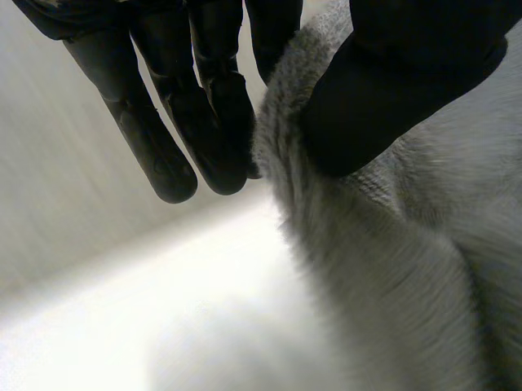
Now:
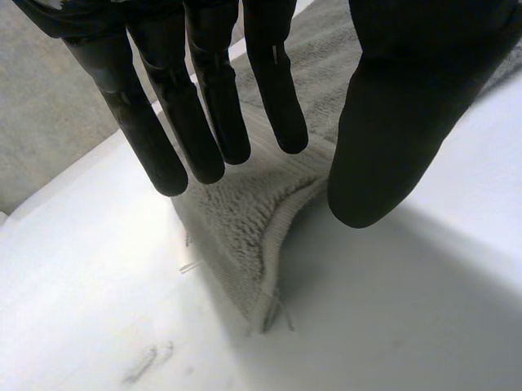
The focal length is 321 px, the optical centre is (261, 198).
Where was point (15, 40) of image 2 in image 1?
out of view
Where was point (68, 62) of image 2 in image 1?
out of view
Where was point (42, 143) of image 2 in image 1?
out of view
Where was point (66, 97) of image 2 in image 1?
out of view
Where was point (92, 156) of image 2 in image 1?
out of view
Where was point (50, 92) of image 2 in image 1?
out of view
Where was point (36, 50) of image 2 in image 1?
out of view
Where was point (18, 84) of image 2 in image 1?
out of view
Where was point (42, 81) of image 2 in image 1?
out of view
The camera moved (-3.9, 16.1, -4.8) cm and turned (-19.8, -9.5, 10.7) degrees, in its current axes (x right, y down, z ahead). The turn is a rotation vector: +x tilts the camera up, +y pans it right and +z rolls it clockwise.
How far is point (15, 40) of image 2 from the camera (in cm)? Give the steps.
In image 1: out of view, so can't triangulate
Depth ≈ 51.1 cm
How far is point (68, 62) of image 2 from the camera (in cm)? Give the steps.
In image 1: out of view, so can't triangulate
Depth ≈ 54.8 cm
